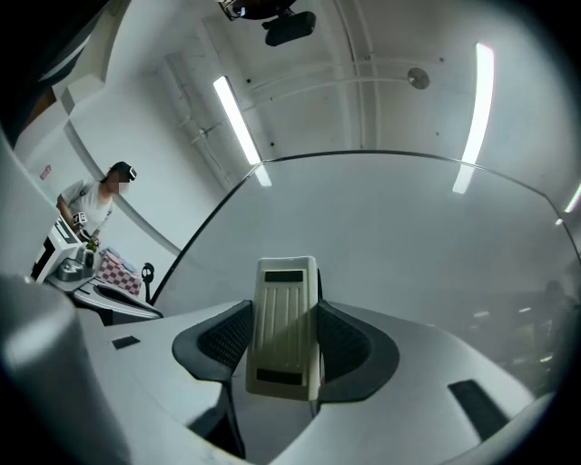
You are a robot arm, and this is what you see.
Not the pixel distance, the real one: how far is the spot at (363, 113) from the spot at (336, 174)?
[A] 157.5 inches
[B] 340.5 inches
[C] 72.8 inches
C
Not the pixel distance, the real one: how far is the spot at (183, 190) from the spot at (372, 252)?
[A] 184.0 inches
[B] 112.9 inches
B
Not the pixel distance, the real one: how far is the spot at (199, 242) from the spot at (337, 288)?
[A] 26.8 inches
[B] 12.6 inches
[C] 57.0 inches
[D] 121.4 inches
B
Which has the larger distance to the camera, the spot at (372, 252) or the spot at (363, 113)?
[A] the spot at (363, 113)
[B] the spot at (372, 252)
A
